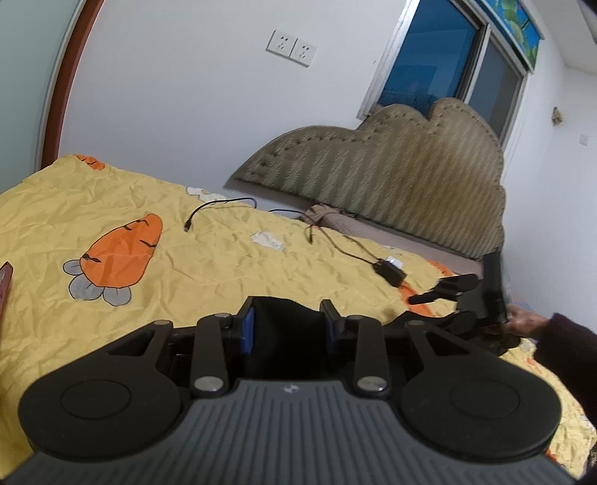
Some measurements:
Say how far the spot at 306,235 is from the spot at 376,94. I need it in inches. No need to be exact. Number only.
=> 30
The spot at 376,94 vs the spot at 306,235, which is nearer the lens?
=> spot at 306,235
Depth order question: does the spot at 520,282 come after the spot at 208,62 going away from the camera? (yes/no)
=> yes
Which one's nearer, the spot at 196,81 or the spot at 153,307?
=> spot at 153,307
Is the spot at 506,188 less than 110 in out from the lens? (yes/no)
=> yes
